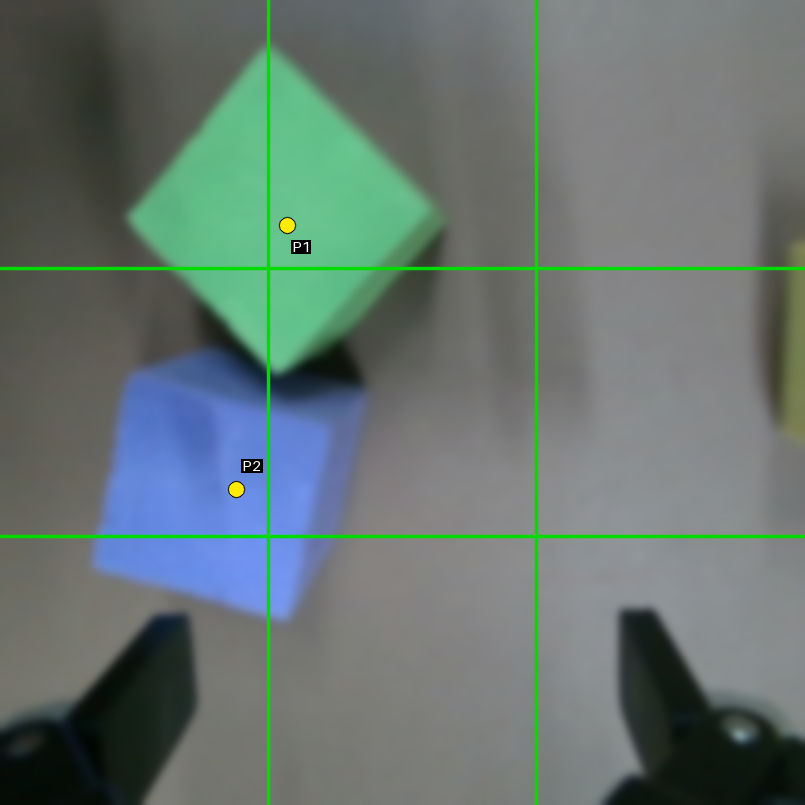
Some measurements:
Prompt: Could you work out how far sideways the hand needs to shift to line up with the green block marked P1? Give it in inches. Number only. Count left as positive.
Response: 1.3

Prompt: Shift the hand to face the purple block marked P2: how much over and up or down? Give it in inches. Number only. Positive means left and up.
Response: 1.9, 0.8

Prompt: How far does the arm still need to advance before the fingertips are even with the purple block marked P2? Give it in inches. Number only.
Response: 1.3

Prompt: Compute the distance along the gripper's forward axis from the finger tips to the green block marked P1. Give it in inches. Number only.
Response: 1.2

